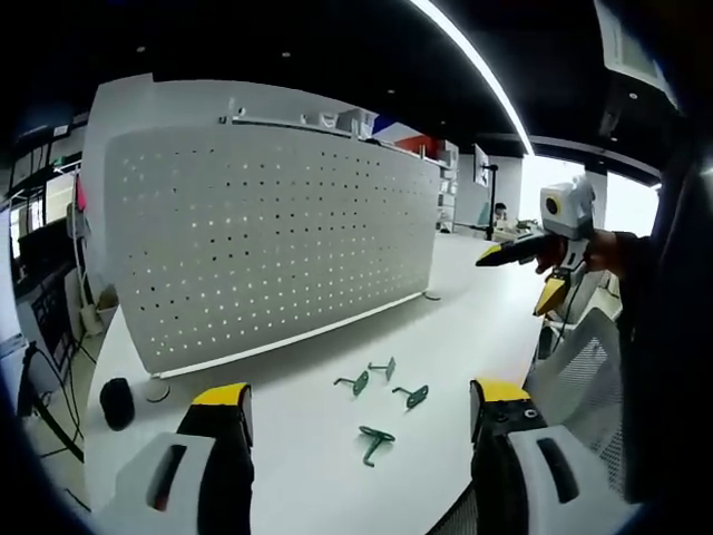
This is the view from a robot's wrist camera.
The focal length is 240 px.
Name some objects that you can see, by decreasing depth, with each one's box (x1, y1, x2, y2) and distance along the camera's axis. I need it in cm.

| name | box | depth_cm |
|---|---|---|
| green hook | [333, 370, 369, 397] | 31.1 |
| white pegboard | [105, 124, 440, 373] | 29.7 |
| green hook | [392, 386, 429, 409] | 28.5 |
| green hook | [360, 426, 395, 467] | 22.9 |

